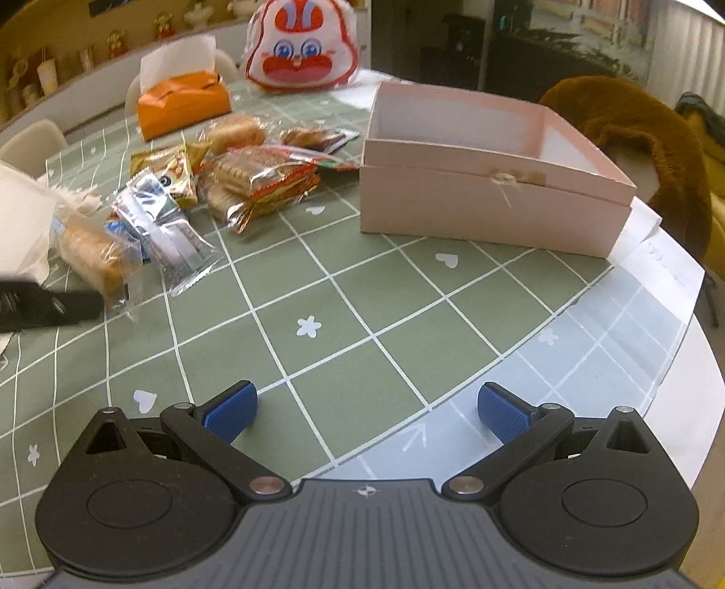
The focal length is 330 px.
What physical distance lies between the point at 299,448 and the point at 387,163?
16.6 centimetres

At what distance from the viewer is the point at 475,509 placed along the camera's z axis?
0.161ft

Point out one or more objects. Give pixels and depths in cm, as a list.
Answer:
- open pink box (489, 213): 21.2 cm

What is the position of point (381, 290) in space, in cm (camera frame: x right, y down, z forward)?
(0.9, -1.0, 20.0)

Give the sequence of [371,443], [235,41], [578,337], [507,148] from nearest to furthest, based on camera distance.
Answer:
1. [371,443]
2. [578,337]
3. [507,148]
4. [235,41]

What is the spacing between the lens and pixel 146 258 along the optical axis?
219 millimetres

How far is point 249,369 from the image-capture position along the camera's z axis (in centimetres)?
16.5

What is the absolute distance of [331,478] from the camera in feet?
0.432

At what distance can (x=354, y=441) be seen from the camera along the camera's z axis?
143mm

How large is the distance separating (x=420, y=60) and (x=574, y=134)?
2398 mm

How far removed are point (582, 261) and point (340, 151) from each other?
25.8cm

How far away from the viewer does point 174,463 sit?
0.056m

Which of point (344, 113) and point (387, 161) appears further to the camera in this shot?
point (344, 113)

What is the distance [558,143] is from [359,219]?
24.3cm

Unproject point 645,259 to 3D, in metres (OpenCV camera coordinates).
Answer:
(0.256, -0.043, 0.230)

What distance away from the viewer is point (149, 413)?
0.473 feet

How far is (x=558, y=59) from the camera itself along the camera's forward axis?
133.8cm

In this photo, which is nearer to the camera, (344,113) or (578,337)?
(578,337)
